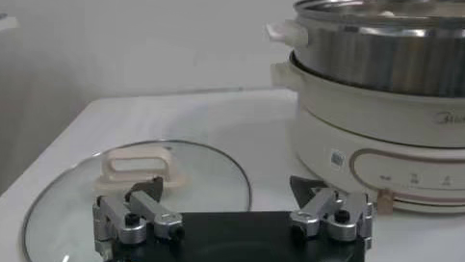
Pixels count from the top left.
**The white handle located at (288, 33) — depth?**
38.6 centimeters

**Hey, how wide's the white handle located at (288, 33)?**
4.8 centimeters

